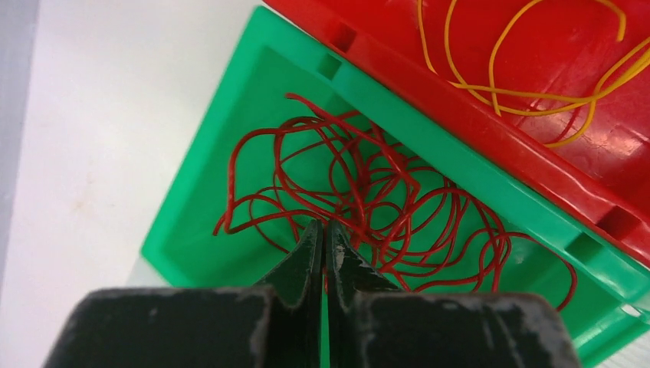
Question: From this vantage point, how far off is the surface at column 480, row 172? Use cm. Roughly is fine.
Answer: ~9 centimeters.

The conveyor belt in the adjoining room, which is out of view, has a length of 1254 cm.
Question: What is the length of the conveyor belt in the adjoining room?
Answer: The conveyor belt in the adjoining room is 1254 cm long.

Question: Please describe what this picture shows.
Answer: A dark gripper is positioned over a green bin holding a tangle of red cords, beside a red bin holding several yellow cords, on a pale surface.

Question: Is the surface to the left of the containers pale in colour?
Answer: Yes, it is pale.

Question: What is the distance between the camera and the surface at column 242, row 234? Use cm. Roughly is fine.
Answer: ~17 centimeters.

